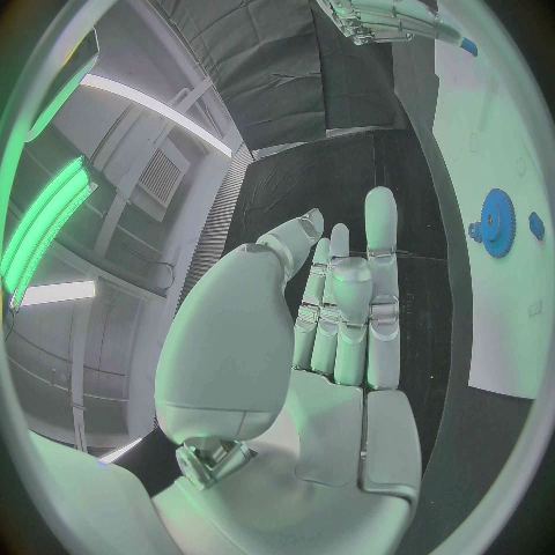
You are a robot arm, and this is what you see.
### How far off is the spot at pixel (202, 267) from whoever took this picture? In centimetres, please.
roughly 118.2 centimetres

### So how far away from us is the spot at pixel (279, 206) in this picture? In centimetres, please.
roughly 100.5 centimetres

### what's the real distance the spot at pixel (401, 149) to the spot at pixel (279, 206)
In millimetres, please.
roughly 931 millimetres

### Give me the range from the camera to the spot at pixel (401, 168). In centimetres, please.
roughly 71.8 centimetres

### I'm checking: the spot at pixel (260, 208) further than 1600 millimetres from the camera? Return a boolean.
false

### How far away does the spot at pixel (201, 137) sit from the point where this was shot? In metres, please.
roughly 1.228 metres

